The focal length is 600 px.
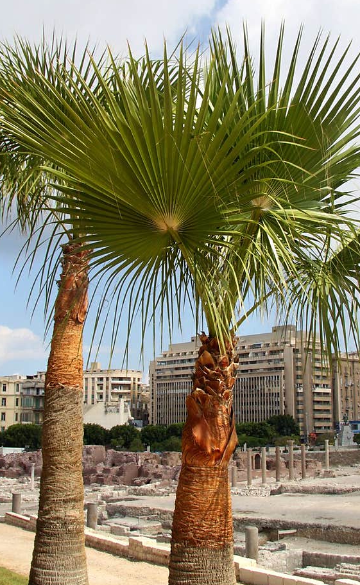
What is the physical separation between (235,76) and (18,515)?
15.7 meters

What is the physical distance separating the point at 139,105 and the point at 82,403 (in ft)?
15.4

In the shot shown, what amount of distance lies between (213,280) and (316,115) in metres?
1.37

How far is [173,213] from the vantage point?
3.90 m

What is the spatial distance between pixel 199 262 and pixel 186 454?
1352 mm

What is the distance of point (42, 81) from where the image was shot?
12.9ft

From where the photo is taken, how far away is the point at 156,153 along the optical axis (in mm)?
3618

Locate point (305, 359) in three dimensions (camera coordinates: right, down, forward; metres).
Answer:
(1.01, 0.54, 4.79)

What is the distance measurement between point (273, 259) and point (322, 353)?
981 mm

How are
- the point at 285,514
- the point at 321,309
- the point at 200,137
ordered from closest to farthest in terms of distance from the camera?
the point at 200,137
the point at 321,309
the point at 285,514

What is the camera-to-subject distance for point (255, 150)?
3722mm

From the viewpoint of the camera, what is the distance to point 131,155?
362 centimetres

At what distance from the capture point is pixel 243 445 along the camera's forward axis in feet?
211

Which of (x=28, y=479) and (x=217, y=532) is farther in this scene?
(x=28, y=479)

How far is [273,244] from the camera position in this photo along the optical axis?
364 cm

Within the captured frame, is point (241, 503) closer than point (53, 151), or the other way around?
point (53, 151)

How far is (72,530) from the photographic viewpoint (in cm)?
697

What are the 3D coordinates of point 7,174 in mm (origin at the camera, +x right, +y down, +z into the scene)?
(-2122, -1456, 7587)

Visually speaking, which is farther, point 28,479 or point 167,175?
point 28,479

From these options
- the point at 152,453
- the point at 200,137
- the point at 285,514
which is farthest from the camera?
the point at 152,453

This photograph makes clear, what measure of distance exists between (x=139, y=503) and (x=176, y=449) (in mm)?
32977

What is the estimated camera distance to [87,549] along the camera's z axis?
13.0 m

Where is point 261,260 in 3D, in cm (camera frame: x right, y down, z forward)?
(52, -21, 382)
